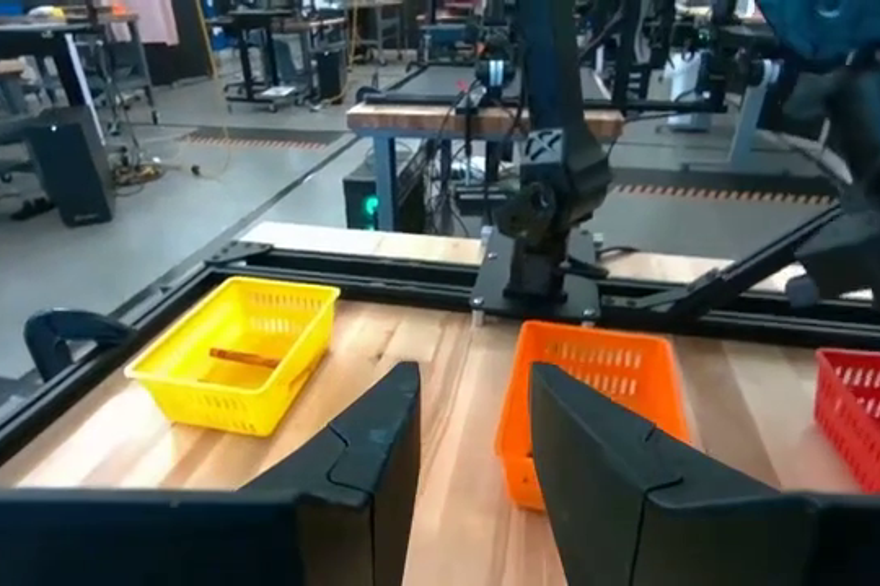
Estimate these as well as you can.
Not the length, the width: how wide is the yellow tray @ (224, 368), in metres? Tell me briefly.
Best guess: 0.159 m.
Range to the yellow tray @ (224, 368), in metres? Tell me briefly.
Maybe 0.464 m.
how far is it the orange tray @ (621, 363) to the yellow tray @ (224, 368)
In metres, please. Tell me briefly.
About 0.337 m, straight-line.
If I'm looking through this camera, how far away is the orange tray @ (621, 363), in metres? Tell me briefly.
Estimated at 0.420 m.
